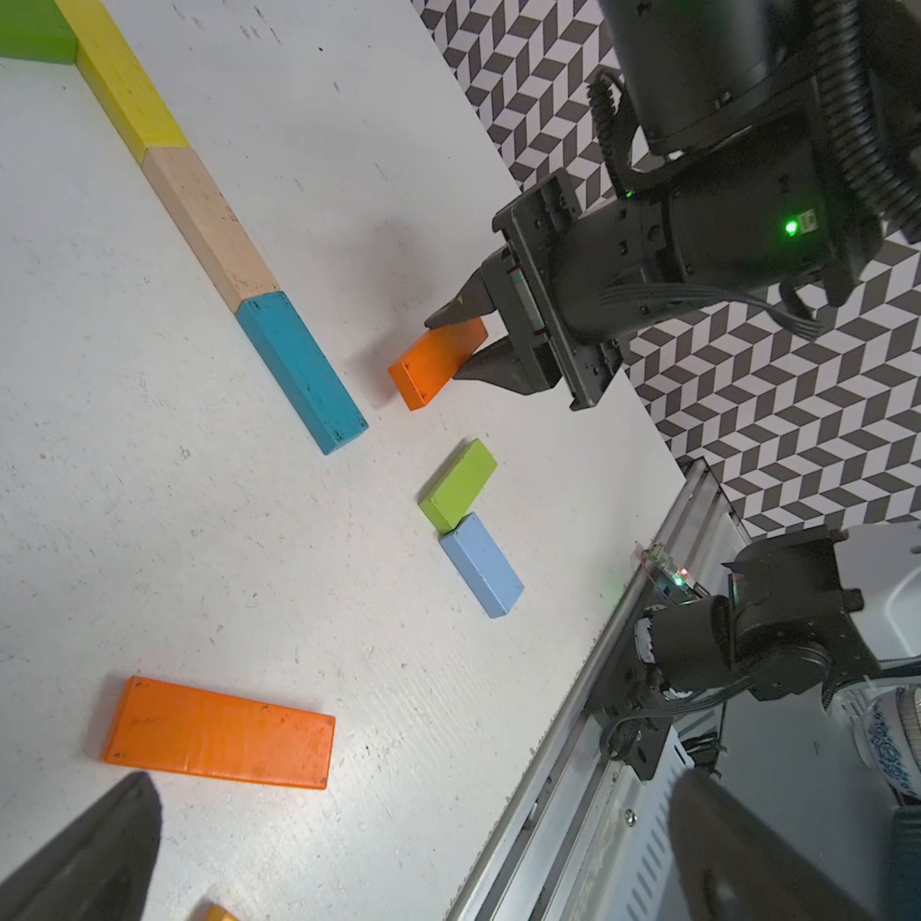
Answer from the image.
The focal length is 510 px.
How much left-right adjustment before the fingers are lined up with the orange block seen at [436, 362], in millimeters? Probably 30 mm right.
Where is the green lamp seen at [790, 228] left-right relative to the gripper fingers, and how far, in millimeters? Best guess: 146 mm right.
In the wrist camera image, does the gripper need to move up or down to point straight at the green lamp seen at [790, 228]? Camera frame says up.
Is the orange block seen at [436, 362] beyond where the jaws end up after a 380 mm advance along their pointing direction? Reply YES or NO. NO
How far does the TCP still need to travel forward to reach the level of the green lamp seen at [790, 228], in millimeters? The green lamp seen at [790, 228] is 146 mm ahead.
